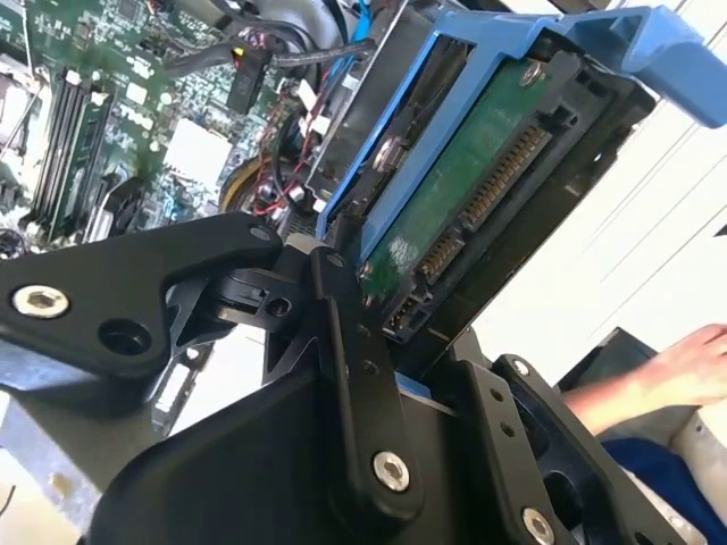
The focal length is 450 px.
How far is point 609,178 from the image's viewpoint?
0.409m

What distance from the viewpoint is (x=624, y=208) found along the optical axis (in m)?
0.422

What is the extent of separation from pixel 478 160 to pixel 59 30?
1.260ft

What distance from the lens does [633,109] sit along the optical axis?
8.5 cm

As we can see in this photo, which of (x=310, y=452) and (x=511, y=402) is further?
(x=511, y=402)

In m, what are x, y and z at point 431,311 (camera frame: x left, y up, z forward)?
(-0.017, -0.010, 0.111)

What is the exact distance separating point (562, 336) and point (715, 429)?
0.670 m

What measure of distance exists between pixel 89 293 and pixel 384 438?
5.2cm

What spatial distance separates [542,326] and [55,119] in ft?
1.660

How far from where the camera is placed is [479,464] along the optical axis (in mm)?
81

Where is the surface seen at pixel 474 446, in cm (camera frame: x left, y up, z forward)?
(-2.1, -3.4, 8.5)

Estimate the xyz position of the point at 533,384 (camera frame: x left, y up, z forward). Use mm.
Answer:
(-44, -29, 113)

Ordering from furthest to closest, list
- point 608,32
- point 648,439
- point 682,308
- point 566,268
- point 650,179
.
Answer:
point 648,439 → point 682,308 → point 566,268 → point 650,179 → point 608,32

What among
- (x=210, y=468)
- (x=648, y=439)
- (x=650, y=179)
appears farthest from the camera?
(x=648, y=439)

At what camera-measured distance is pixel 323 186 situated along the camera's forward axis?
0.928ft

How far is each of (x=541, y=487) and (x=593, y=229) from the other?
16.28 inches

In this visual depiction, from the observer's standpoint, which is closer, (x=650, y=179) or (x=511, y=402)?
(x=511, y=402)

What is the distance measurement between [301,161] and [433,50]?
191 millimetres

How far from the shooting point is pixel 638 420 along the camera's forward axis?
0.973 m

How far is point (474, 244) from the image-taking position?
0.103 meters

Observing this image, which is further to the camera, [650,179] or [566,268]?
[566,268]

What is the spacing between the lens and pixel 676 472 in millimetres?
898

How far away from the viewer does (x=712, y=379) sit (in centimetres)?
64.8
